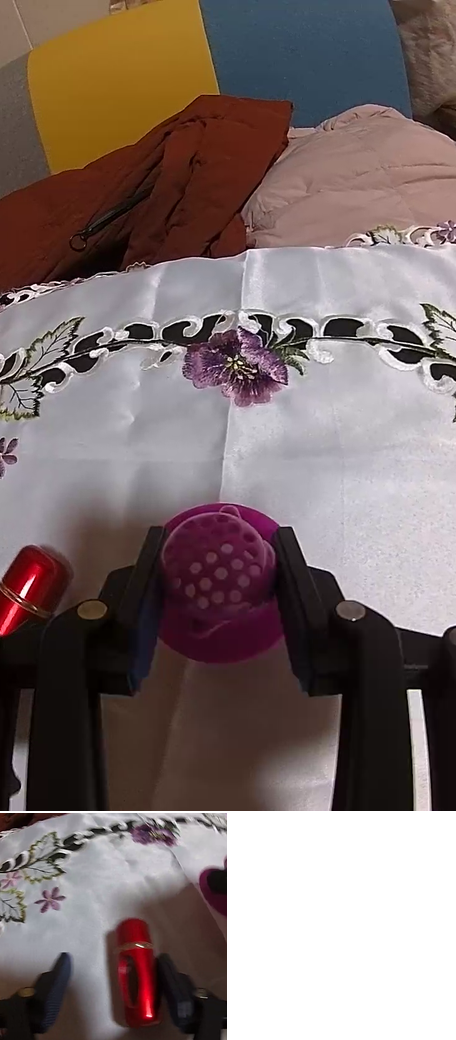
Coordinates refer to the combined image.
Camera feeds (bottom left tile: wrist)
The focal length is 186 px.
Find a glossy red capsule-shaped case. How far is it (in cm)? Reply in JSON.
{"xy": [137, 971], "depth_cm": 9.9}
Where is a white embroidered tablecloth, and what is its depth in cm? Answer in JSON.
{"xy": [102, 877], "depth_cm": 17.6}
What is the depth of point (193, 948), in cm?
13.1
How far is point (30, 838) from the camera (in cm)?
22.7
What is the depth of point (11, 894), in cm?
16.7
